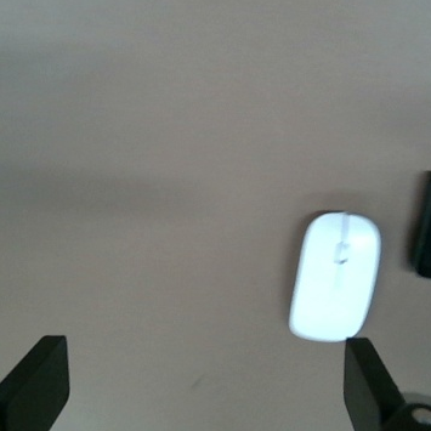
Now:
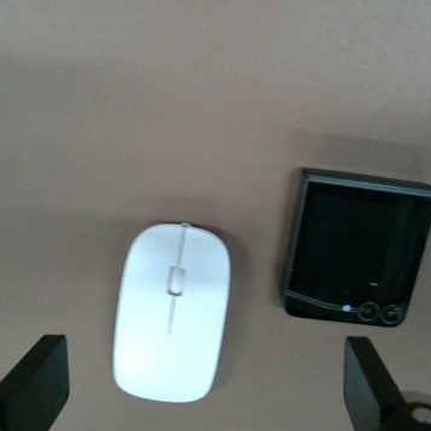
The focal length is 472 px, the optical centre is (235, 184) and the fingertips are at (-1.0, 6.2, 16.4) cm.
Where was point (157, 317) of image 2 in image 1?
[327, 279]
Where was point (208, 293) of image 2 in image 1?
[363, 261]
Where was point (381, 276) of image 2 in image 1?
out of view
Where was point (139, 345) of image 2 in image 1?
[313, 298]
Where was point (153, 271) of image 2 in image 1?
[325, 246]
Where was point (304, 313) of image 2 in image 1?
out of view
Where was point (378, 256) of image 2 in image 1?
out of view
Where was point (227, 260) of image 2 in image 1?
[378, 238]
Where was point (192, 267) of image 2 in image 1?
[352, 243]
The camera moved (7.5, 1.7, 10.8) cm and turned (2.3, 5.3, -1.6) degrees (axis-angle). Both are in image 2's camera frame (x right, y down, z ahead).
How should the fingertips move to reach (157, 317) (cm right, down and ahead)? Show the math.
In image 1: (327, 279)
Lens distortion: small
Without the rotation = (327, 279) rotated by (-2.3, -5.3, 1.6) degrees = (280, 299)
Disparity in x = 280 - 157 = 123 px
Pixels from centre = 280 - 235 = 45 px
Depth = (focal length * move right - pixels from centre * move ahead) / disparity = (472 * 7.5 - 45 * 10.8) / 123 = (3540 - 486) / 123 = 3054 / 123 = 24.8 cm
Right of the camera = (x - centre x) * depth / focal length = (157 - 235) * 24.8 / 472 = -4.1 cm
Down from the camera = (y - centre y) * depth / focal length = (317 - 184) * 24.8 / 472 = 7.0 cm
Offset = (right, down, depth) - fingertips = (-4.1, 7.0, 24.8) - (-1.0, 6.2, 16.4) = (-3.1, 0.8, 8.4) cm
Is that point where the fingertips would close? no
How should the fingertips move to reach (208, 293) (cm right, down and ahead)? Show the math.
In image 1: (363, 261)
Lens distortion: small
Without the rotation = (363, 261) rotated by (-2.3, -5.3, 1.6) degrees = (316, 282)
Disparity in x = 316 - 208 = 108 px
Pixels from centre = 316 - 235 = 81 px
Depth = (focal length * move right - pixels from centre * move ahead) / disparity = (472 * 7.5 - 81 * 10.8) / 108 = (3540 - 874.8) / 108 = 2665.2 / 108 = 24.7 cm
Right of the camera = (x - centre x) * depth / focal length = (208 - 235) * 24.7 / 472 = -1.4 cm
Down from the camera = (y - centre y) * depth / focal length = (293 - 184) * 24.7 / 472 = 5.7 cm
Offset = (right, down, depth) - fingertips = (-1.4, 5.7, 24.7) - (-1.0, 6.2, 16.4) = (-0.4, -0.5, 8.3) cm
Is that point where the fingertips would close? no
